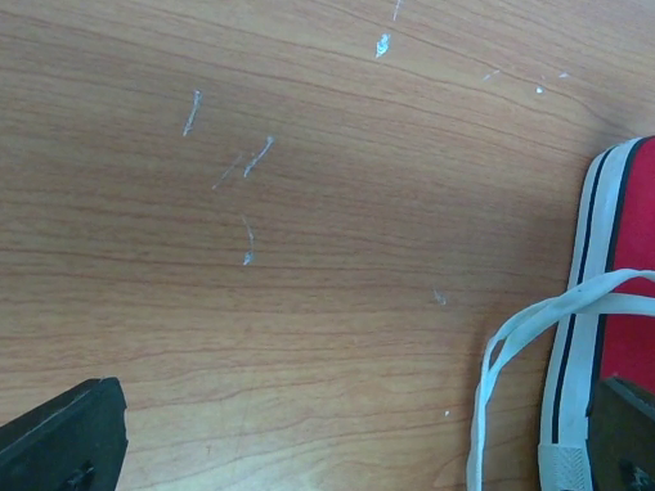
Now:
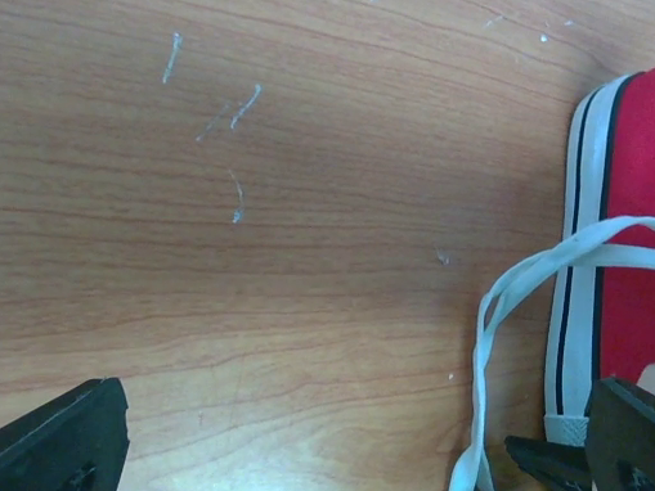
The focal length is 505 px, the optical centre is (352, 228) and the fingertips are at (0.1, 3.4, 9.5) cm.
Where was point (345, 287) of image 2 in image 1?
[347, 325]
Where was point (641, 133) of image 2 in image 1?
[651, 191]
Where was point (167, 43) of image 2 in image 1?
[189, 99]
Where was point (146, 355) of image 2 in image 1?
[160, 388]
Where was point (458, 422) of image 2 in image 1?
[453, 458]
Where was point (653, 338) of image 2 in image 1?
[649, 378]
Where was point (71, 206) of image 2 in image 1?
[97, 249]
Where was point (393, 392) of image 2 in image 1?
[391, 427]
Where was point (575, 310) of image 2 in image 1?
[576, 353]
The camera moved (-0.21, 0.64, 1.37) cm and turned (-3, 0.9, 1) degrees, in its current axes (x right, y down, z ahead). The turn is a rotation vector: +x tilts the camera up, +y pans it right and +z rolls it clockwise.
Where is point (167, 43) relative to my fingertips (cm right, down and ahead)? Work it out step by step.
In image 1: (189, 99)
Lens distortion: small
With the camera's turn undone = (189, 99) rotated by (3, -0.9, -1) degrees = (175, 73)
Disparity in y = 73 - 43 = 30 px
Pixels from centre = 73 - 228 = -155 px
Depth = (focal length × move down - pixels from centre × move ahead) / disparity = (505 × 0.64 - (-155) × 1.37) / 30 = (323.2 - (-212.35)) / 30 = 535.55 / 30 = 17.9 cm
Right of the camera = (x - centre x) × depth / focal length = (167 - 352) × 17.9 / 505 = -6.6 cm
Down from the camera = (y - centre y) × depth / focal length = (43 - 228) × 17.9 / 505 = -6.6 cm
Offset = (right, down, depth) - fingertips = (-6.6, -6.6, 17.9) - (0.1, 3.4, 9.5) = (-6.7, -10.0, 8.4) cm
Is that point where the fingertips would close? no
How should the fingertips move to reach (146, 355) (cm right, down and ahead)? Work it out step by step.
In image 1: (160, 388)
Lens distortion: small
With the camera's turn undone = (160, 388) rotated by (3, -0.9, -1) degrees = (156, 364)
Disparity in x = 156 - 146 = 10 px
Pixels from centre = 156 - 352 = -196 px
Depth = (focal length × move right - pixels from centre × move ahead) / disparity = (505 × (-0.21) - (-196) × 1.37) / 10 = (-106.05 - (-268.52)) / 10 = 162.47 / 10 = 16.2 cm
Right of the camera = (x - centre x) × depth / focal length = (146 - 352) × 16.2 / 505 = -6.6 cm
Down from the camera = (y - centre y) × depth / focal length = (355 - 228) × 16.2 / 505 = 4.1 cm
Offset = (right, down, depth) - fingertips = (-6.6, 4.1, 16.2) - (0.1, 3.4, 9.5) = (-6.7, 0.7, 6.7) cm
Is that point where the fingertips would close? no
